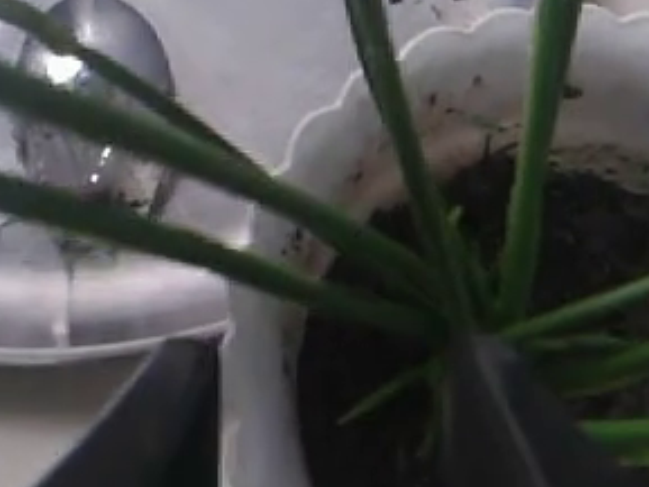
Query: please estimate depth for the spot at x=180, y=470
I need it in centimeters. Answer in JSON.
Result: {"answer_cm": 9.3}
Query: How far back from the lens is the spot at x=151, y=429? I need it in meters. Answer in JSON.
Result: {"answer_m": 0.096}
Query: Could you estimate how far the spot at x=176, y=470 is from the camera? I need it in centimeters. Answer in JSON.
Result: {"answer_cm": 9.2}
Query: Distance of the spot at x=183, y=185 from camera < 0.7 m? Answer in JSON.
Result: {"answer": true}
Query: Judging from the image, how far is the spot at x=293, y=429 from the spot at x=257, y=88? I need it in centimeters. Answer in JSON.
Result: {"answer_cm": 12.3}
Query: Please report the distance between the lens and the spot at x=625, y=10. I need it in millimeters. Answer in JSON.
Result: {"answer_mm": 296}
